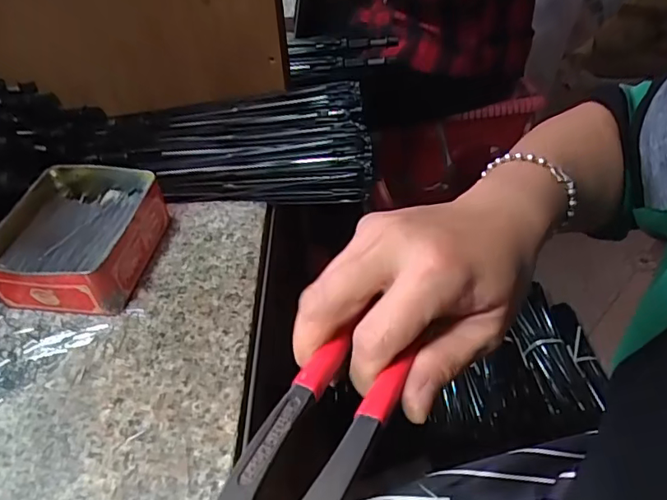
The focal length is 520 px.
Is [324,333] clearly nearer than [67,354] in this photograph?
Yes

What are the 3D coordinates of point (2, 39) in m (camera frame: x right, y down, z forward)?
(-0.377, -0.240, 0.612)

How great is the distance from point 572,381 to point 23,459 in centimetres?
99.1

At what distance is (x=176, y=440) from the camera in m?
0.329

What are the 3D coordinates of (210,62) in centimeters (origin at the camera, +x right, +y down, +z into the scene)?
(-13.1, -20.0, 56.3)

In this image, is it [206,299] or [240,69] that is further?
[240,69]

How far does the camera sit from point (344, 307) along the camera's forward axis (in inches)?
8.15

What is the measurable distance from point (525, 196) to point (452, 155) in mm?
963

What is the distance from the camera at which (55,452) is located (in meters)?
0.327

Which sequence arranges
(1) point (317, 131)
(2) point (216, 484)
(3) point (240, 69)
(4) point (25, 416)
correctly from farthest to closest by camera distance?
(3) point (240, 69) → (1) point (317, 131) → (4) point (25, 416) → (2) point (216, 484)

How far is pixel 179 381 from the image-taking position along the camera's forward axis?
1.171ft

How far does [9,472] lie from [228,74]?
41.5 cm

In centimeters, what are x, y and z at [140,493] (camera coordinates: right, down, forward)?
(-11.2, 14.1, 30.7)

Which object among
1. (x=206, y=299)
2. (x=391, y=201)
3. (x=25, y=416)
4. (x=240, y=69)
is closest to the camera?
(x=25, y=416)

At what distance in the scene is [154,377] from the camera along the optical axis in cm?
36.0

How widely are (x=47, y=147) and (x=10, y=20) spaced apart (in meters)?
0.188

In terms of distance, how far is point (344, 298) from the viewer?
0.677ft

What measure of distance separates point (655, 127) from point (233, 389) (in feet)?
1.036

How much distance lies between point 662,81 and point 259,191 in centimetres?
32.6

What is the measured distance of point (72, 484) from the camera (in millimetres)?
313

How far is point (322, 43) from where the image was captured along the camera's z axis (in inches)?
25.31

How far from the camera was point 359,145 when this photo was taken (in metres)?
0.484

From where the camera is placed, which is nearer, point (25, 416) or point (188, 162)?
point (25, 416)
